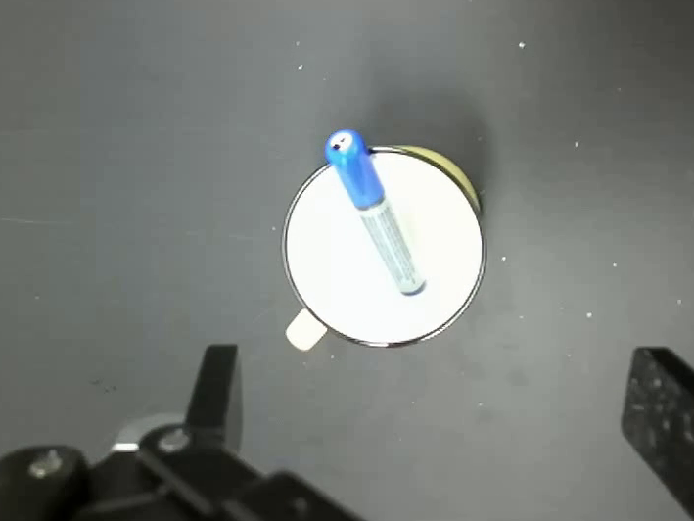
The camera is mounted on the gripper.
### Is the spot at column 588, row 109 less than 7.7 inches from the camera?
No.

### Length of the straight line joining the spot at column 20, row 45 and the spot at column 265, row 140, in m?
Roughly 0.173 metres.

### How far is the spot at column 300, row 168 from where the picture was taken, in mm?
About 434 millimetres.

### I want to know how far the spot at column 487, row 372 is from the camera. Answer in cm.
Its depth is about 43.5 centimetres.

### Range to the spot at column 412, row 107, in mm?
Roughly 412 millimetres.

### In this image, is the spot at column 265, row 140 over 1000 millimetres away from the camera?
No.

